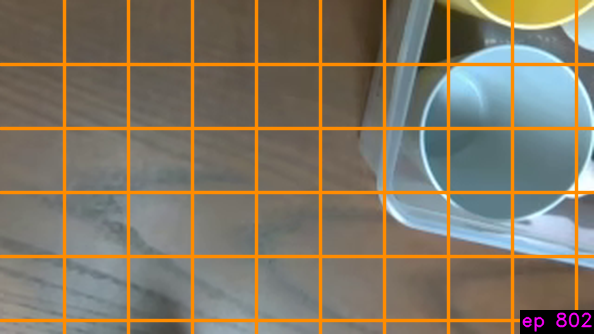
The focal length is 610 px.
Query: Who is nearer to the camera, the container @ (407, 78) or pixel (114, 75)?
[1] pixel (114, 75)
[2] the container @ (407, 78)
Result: 2
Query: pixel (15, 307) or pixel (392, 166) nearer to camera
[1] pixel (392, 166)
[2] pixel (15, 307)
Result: 1
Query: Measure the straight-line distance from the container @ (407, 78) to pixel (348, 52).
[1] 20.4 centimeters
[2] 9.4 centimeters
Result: 2
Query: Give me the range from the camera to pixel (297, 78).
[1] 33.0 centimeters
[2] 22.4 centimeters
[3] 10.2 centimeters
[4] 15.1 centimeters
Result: 1
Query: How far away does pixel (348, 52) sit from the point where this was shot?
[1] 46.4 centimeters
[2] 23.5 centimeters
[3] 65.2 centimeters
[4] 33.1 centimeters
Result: 4
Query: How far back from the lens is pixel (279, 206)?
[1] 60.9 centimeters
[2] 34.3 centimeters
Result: 2
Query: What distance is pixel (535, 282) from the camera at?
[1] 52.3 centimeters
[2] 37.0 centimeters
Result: 2
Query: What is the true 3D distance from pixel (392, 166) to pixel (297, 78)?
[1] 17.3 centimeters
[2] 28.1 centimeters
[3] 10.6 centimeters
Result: 3
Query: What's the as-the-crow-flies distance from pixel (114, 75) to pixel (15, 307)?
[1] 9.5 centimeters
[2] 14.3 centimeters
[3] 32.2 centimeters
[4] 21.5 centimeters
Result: 2
